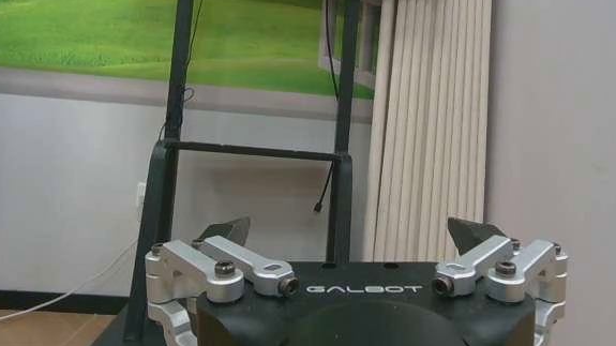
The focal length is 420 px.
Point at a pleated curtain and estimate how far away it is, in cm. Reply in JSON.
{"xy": [436, 61], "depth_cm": 132.6}
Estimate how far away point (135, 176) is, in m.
1.391
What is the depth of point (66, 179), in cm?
137.3
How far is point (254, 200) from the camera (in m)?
1.422
